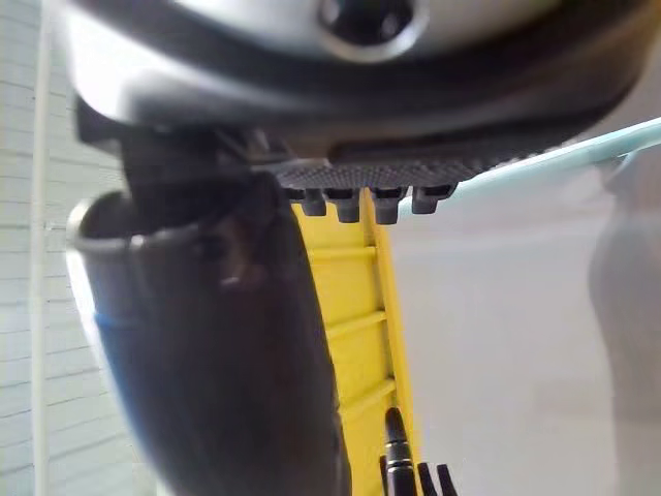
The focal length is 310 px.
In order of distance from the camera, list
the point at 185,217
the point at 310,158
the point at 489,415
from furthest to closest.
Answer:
1. the point at 489,415
2. the point at 310,158
3. the point at 185,217

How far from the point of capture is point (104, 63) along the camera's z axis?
54 mm

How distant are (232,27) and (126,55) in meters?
0.020

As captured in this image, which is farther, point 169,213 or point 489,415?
point 489,415

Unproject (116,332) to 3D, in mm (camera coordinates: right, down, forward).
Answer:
(-31, 11, 43)

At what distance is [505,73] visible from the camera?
0.203 feet

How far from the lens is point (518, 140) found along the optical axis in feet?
0.222

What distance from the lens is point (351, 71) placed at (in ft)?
0.202

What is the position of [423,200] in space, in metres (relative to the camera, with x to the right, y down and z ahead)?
(0.044, -0.027, 0.159)

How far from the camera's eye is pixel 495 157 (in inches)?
2.85

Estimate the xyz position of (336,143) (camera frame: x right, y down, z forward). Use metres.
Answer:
(0.000, -0.024, 0.067)

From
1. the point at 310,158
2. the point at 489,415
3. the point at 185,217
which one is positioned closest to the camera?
the point at 185,217

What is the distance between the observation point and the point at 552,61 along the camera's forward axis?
0.193ft

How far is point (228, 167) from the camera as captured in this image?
0.063 metres

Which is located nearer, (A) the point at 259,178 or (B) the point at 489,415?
(A) the point at 259,178

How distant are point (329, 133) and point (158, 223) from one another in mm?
38

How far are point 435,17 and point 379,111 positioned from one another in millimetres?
18

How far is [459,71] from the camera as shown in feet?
0.207

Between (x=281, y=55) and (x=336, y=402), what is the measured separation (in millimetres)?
80

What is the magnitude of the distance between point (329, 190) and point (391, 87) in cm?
7.5

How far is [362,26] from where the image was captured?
0.057 metres
